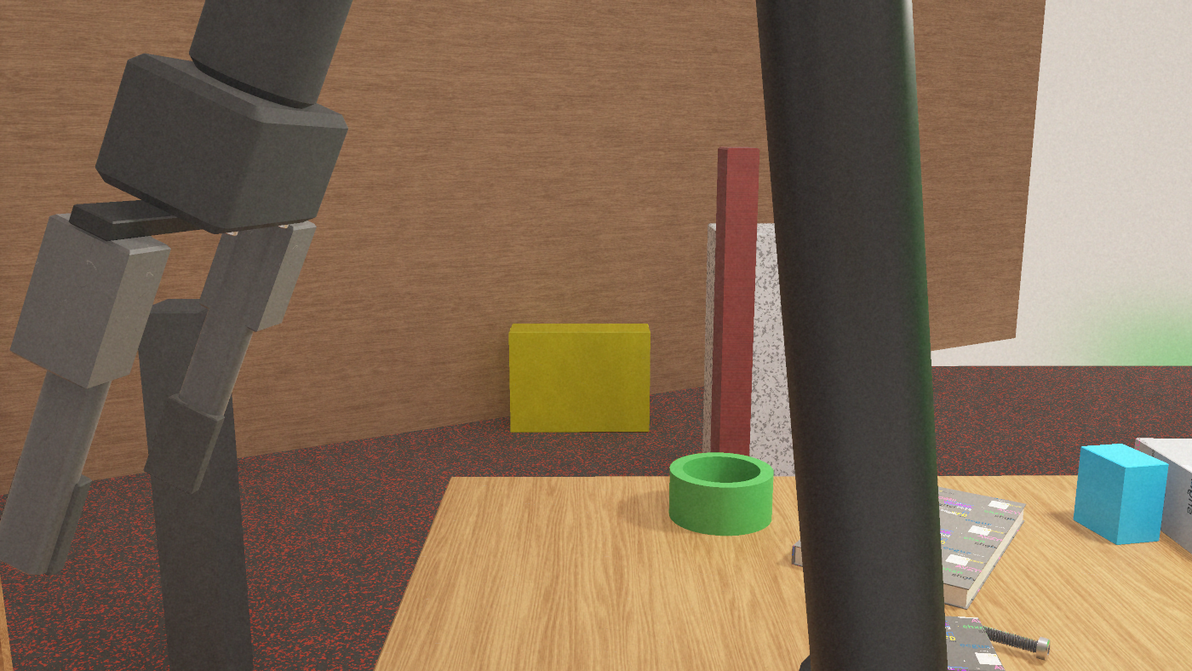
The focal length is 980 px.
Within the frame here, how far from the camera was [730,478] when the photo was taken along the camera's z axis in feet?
3.282

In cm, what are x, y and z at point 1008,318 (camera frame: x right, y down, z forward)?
(253.7, -10.7, 602.9)

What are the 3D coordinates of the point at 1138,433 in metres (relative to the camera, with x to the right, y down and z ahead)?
(2.313, 0.419, 4.179)

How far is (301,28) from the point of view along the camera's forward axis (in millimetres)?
301

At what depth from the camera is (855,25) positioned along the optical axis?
0.889ft

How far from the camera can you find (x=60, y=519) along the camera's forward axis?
309mm

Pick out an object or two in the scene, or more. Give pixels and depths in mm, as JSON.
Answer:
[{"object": "box", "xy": [1120, 493], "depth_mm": 892}]

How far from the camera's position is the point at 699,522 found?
92.6 cm

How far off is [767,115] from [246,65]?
159mm

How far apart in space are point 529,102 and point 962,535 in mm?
3588

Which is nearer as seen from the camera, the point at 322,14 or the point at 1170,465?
the point at 322,14

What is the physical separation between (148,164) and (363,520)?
10.170 ft

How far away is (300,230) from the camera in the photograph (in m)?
0.375

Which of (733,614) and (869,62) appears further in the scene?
(733,614)

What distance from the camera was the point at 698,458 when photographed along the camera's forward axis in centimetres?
99.3

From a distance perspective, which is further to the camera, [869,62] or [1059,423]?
[1059,423]

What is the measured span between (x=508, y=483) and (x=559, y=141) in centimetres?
341.1

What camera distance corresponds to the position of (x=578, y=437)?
4.135m
